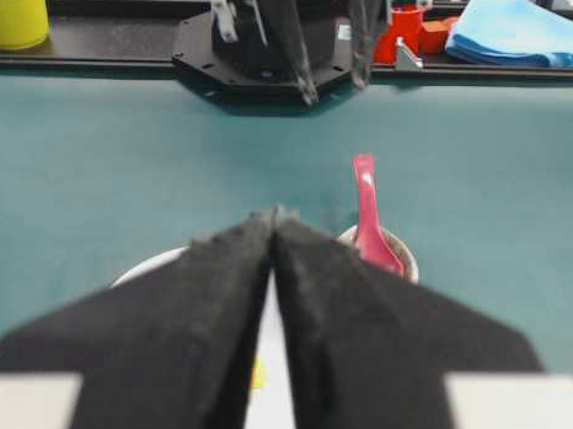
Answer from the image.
blue cloth (x, y):
[520, 26]
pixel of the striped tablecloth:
not visible
